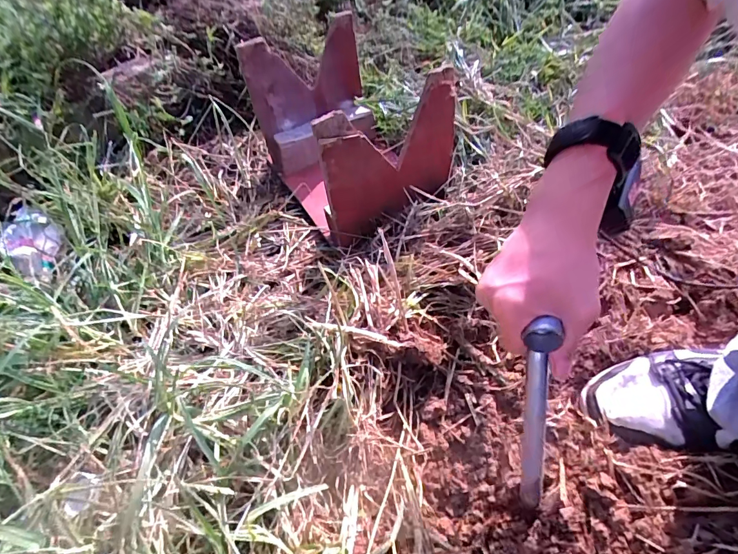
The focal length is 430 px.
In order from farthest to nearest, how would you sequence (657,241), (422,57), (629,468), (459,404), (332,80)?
(422,57), (332,80), (657,241), (459,404), (629,468)

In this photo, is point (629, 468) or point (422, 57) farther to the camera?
point (422, 57)

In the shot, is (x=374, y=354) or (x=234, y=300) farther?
(x=234, y=300)

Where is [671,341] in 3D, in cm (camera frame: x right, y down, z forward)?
(35.0, 7.5, 50.0)

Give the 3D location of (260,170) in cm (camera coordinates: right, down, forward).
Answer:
(-21.3, -20.9, 83.5)

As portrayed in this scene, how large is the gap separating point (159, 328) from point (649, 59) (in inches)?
22.72

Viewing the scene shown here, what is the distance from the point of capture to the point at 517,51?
0.923m

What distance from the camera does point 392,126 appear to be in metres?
0.817

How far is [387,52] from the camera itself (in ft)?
3.159

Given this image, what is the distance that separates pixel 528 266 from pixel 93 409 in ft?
1.547

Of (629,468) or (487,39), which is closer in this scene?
(629,468)

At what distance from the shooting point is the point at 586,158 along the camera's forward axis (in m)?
0.332

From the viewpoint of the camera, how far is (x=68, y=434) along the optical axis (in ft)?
1.467

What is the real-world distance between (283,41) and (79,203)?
0.555 m

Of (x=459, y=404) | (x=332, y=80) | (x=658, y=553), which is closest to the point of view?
(x=658, y=553)

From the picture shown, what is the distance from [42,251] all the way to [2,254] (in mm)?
56

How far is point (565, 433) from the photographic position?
17.98 inches

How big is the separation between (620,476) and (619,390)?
0.085m

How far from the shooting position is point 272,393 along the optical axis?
0.416 metres

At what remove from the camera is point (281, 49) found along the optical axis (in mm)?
951

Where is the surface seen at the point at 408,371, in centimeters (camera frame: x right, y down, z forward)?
(4.5, 10.8, 48.9)

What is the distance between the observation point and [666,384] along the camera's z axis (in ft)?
1.447

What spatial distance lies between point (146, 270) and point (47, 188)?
0.235 metres
